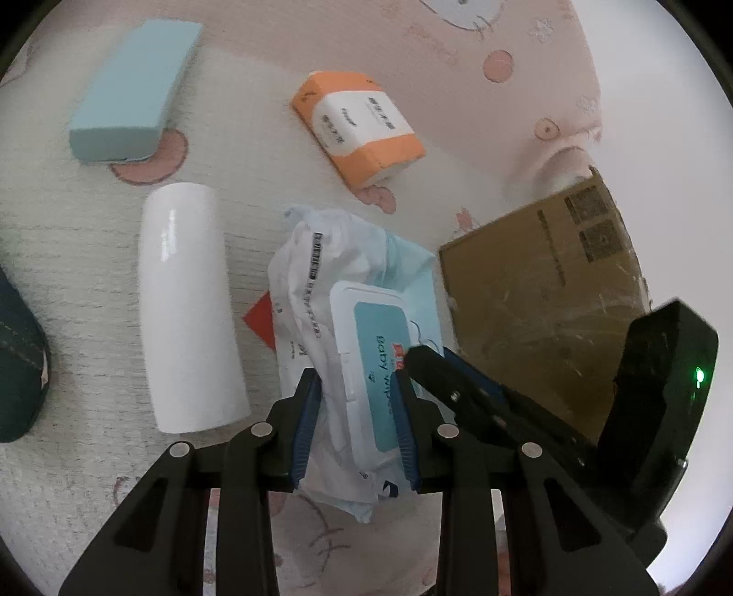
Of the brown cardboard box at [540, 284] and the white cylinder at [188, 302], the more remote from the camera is the brown cardboard box.
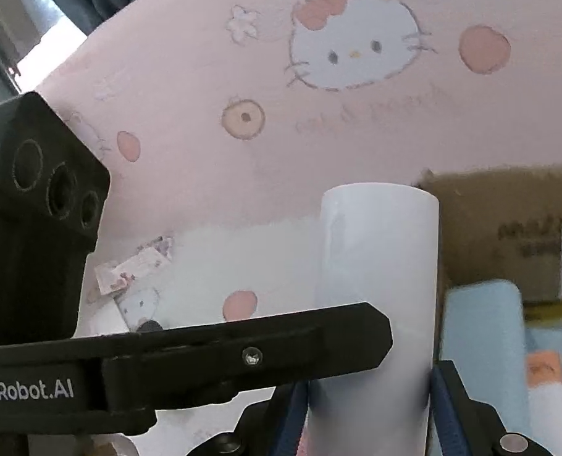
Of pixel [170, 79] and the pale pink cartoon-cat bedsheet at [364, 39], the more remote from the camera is pixel [170, 79].
